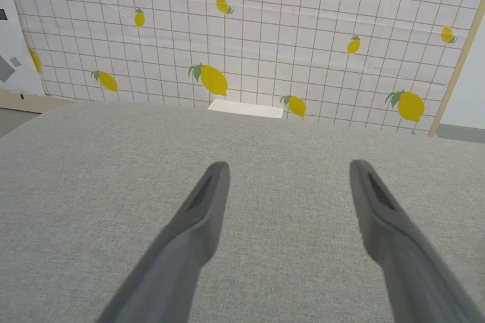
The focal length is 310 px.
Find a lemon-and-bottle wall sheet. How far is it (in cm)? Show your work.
Position in the image: (310, 25)
Edge pixels: (24, 35), (466, 35)
Size in the image = 466 - 24 = 442 px
True size: about 125.9 cm
Depth = focal length * true size / size in the image = 310 * 125.9 / 442 = 88.3 cm
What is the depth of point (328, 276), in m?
0.213
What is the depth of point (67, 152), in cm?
31.8
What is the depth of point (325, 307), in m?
0.194
